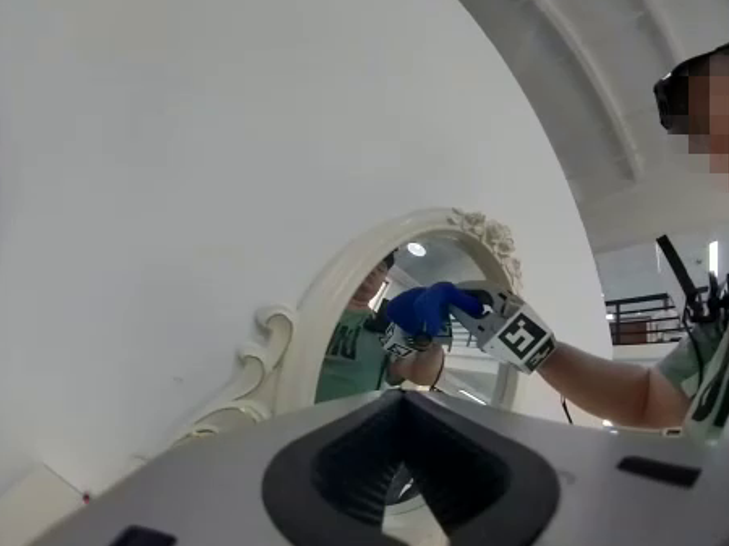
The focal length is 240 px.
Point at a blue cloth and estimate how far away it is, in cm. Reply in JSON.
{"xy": [420, 310], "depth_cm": 40.4}
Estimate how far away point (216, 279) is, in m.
0.277
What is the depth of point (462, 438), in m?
0.070
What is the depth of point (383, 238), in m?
0.389
